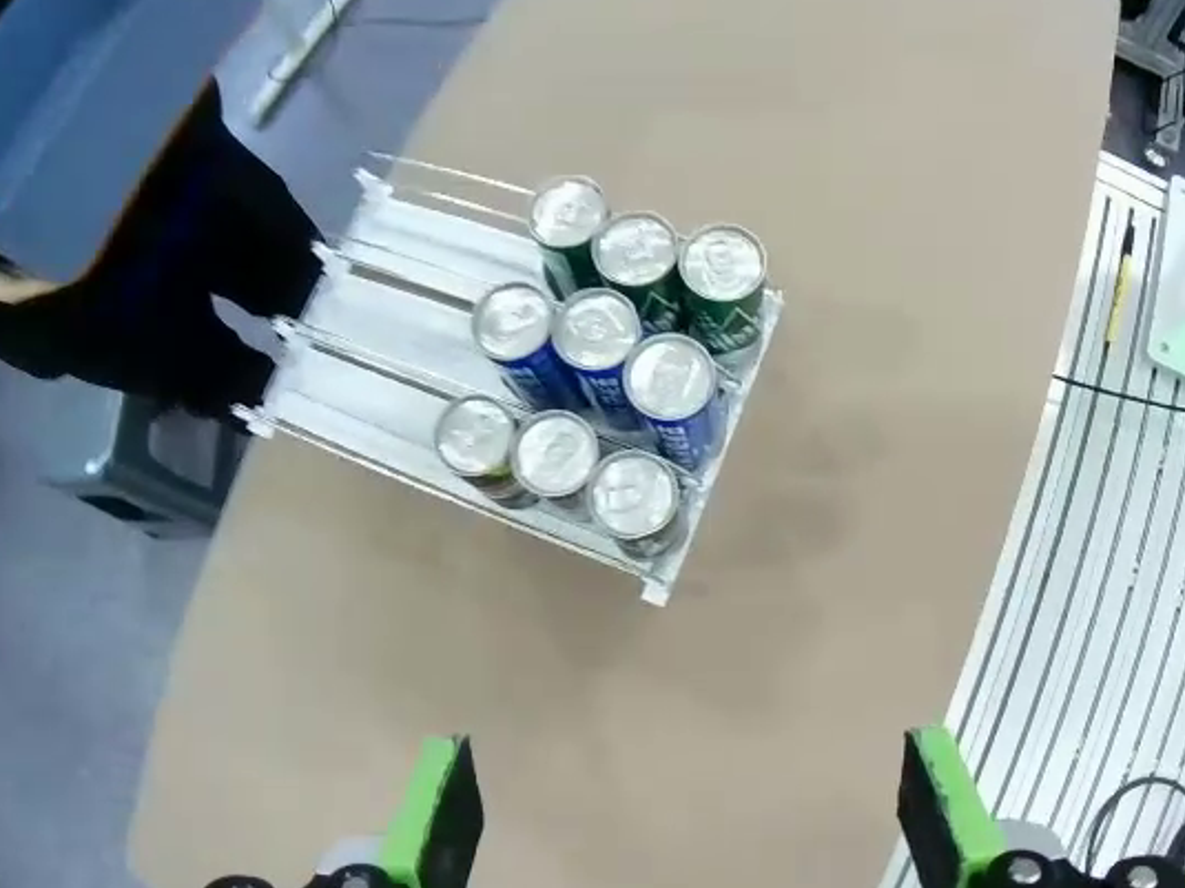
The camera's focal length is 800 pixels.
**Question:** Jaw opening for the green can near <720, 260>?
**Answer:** ~45 mm

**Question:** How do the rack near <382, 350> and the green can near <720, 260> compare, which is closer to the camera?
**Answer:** the green can

